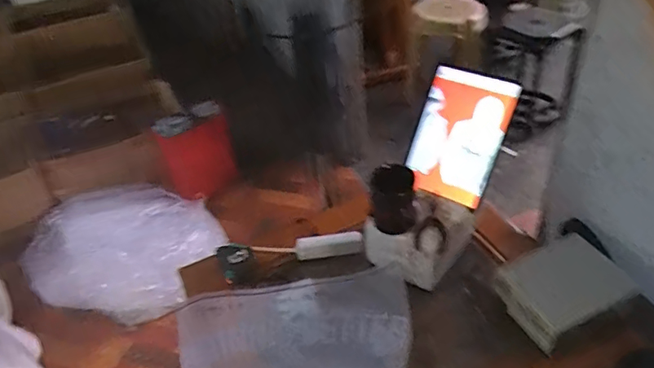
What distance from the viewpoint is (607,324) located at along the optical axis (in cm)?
80.4

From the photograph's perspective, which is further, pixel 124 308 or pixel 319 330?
pixel 124 308

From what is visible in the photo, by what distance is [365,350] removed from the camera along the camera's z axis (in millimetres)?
848

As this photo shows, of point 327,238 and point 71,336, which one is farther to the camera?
point 71,336

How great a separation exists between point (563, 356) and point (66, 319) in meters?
1.455

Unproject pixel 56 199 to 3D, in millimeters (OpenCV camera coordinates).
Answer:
(-1082, 64, 2041)

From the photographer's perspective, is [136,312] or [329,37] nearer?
[136,312]

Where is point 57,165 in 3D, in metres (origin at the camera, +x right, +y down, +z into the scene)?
(-1.048, -0.071, 1.983)

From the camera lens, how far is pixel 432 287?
0.950 meters

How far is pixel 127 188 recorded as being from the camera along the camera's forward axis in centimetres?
191.1

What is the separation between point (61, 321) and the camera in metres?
1.619

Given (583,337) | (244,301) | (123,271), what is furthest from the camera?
(123,271)

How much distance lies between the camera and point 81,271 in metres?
1.587

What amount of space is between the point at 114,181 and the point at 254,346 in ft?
4.453

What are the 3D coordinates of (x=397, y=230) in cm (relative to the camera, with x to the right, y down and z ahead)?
(12.5, 8.4, 91.4)

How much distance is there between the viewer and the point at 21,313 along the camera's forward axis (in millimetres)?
1626

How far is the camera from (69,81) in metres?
2.366

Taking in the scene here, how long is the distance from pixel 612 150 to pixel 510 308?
0.310m

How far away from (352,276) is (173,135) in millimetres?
1305

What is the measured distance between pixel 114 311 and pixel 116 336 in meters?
0.080

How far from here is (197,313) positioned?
961 mm

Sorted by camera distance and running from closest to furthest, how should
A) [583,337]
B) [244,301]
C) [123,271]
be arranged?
[583,337]
[244,301]
[123,271]

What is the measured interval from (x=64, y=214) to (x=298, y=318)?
1387 millimetres
